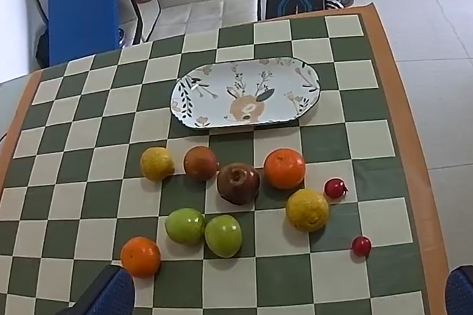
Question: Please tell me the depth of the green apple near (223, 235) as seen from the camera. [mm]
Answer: The camera is 499 mm from the green apple near (223, 235).

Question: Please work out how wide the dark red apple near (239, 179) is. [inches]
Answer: About 2.4 in across.

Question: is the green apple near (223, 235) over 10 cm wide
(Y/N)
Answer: N

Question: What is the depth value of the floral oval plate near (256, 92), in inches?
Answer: It's 26.2 in away.

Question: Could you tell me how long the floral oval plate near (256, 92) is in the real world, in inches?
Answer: I'd put the floral oval plate near (256, 92) at 10.6 in.

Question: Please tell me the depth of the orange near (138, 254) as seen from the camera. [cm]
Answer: Estimated at 49.1 cm.

